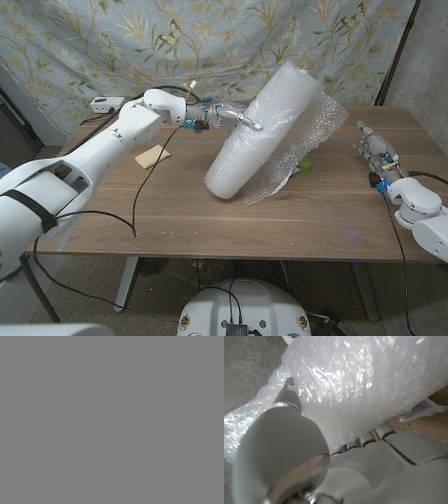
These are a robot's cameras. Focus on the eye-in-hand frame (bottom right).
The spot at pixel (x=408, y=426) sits 296 mm from the camera.
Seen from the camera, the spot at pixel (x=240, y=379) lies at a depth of 706 mm.
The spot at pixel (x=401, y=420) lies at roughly 269 mm from the camera.
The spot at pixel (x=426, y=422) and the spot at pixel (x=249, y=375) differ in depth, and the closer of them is the spot at pixel (x=426, y=422).
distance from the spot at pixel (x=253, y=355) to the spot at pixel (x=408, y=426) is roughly 942 mm
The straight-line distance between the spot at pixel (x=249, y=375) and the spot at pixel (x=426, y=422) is 960 mm.
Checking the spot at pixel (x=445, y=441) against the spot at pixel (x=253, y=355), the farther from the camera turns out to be the spot at pixel (x=253, y=355).
